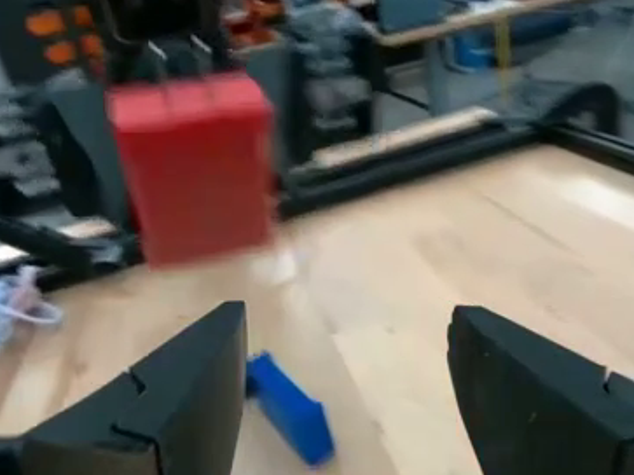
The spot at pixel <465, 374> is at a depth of 98 millimetres.
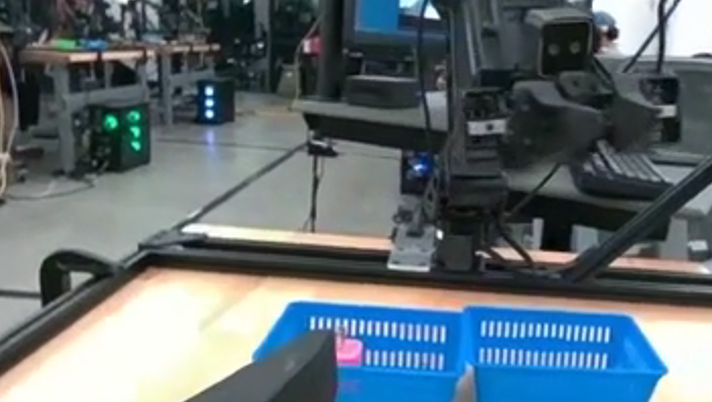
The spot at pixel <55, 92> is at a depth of 4733 millimetres.
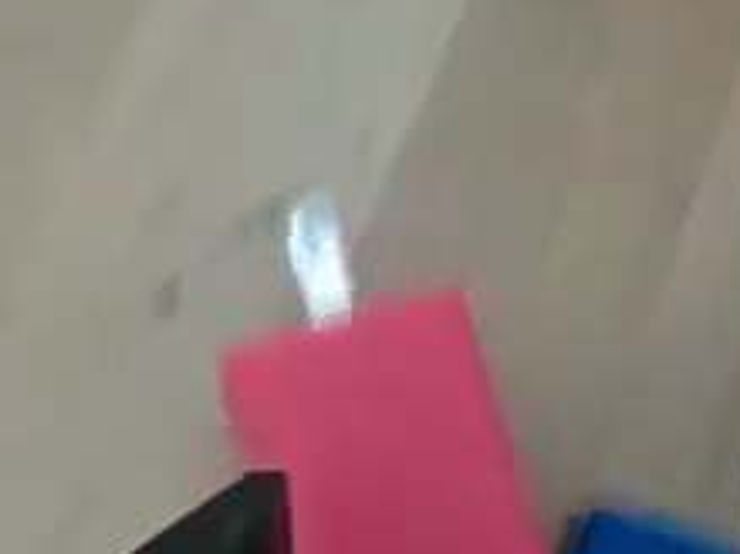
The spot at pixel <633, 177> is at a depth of 173 millimetres.
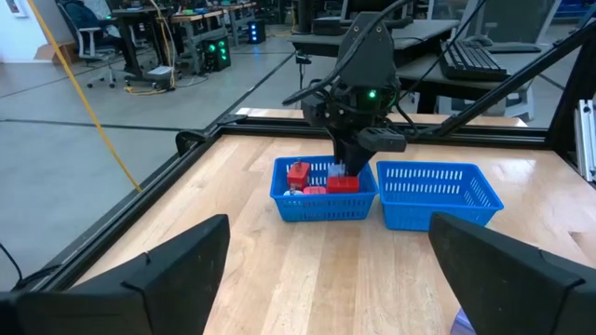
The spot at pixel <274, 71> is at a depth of 4435 millimetres.
